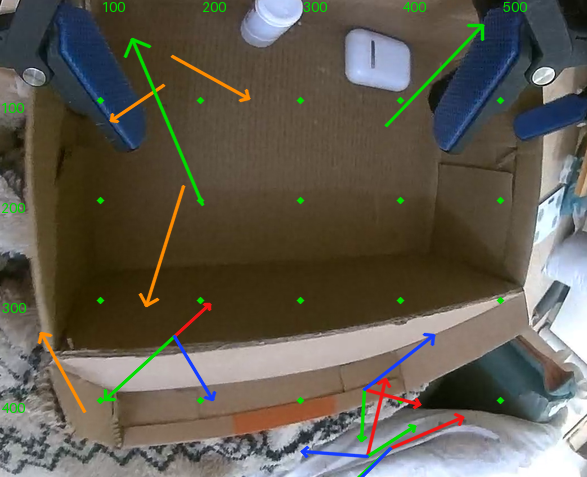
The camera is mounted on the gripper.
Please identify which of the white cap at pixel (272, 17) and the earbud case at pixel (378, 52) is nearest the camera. The white cap.
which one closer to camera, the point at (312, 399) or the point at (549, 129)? The point at (549, 129).
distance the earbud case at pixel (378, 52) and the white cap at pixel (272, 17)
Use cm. 9.3 centimeters.
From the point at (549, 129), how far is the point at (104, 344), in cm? 26.1 centimeters.
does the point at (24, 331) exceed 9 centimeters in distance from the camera Yep.
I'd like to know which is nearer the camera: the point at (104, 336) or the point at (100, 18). The point at (104, 336).
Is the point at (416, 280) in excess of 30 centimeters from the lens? Nope.
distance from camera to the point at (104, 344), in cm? 11.4 centimeters.
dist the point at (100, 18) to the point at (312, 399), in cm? 35.0 centimeters.
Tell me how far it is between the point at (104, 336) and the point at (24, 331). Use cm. 10.6 centimeters.
